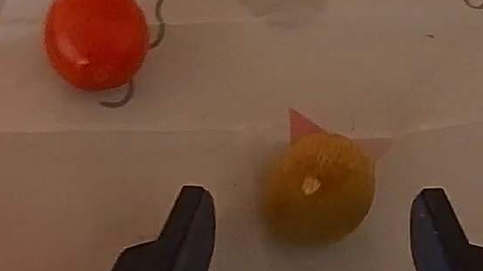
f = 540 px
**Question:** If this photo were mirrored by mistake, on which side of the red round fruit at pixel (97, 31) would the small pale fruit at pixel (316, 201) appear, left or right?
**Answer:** left

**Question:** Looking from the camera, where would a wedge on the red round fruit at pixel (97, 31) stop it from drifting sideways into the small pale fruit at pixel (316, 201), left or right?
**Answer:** right

